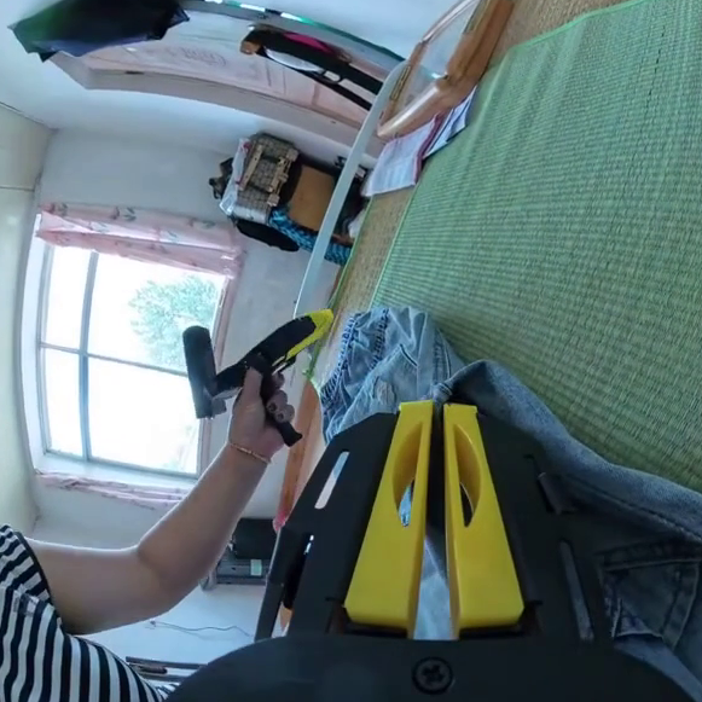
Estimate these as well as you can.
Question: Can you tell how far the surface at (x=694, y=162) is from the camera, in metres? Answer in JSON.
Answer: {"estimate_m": 0.18}

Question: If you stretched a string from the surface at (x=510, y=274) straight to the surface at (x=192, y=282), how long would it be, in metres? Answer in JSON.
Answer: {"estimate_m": 4.35}

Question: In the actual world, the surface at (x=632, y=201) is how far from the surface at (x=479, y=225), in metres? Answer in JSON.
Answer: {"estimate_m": 0.28}

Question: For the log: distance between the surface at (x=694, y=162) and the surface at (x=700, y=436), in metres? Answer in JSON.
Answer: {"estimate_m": 0.26}

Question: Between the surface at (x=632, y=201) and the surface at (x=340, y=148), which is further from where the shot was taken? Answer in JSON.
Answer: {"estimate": "surface at (x=340, y=148)"}

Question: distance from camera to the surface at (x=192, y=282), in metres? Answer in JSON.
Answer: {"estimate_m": 4.10}

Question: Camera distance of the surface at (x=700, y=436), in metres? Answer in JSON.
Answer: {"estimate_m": 0.15}

